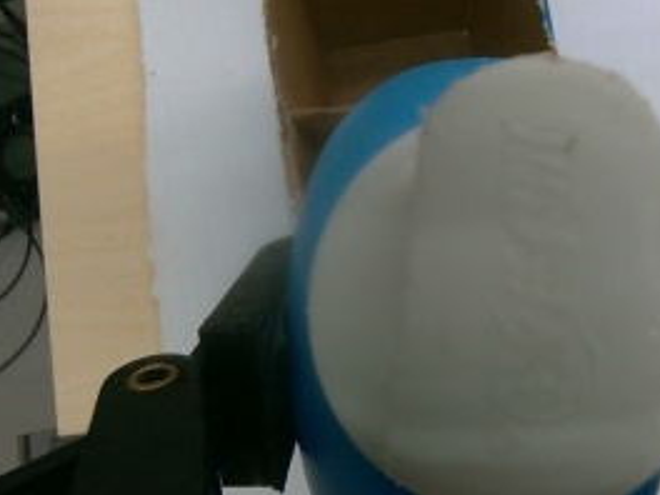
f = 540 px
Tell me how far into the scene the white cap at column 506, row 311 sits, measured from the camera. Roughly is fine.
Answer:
approximately 2 inches
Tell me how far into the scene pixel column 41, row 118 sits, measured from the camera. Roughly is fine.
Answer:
approximately 16 inches
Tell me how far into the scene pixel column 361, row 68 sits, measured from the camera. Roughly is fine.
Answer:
approximately 14 inches
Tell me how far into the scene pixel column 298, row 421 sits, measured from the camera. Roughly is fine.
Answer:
approximately 3 inches
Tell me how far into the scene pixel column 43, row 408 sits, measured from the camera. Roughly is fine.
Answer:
approximately 44 inches
